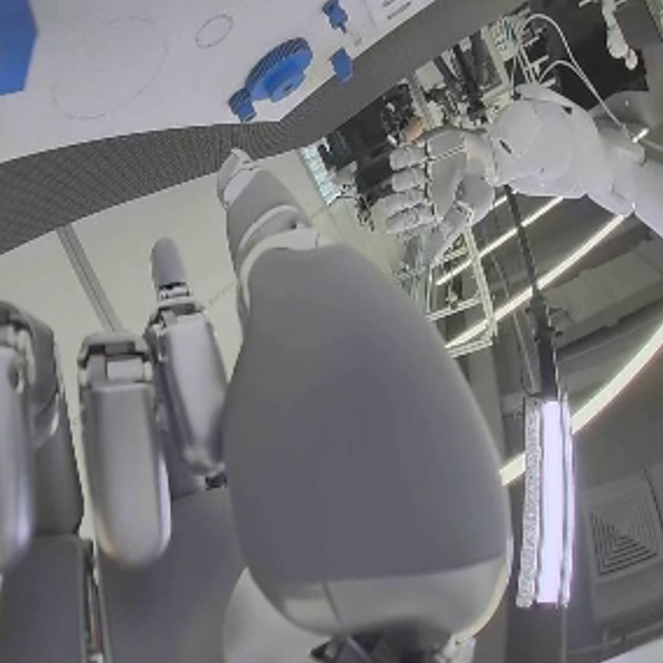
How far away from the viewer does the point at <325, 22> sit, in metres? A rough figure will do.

0.21 metres.

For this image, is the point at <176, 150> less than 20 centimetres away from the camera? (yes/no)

No.

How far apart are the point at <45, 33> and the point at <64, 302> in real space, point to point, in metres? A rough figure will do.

0.85 metres.

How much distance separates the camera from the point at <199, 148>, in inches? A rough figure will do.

12 inches.

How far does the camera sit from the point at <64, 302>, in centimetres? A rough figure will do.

65 centimetres.

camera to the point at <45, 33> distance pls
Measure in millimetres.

61 millimetres.

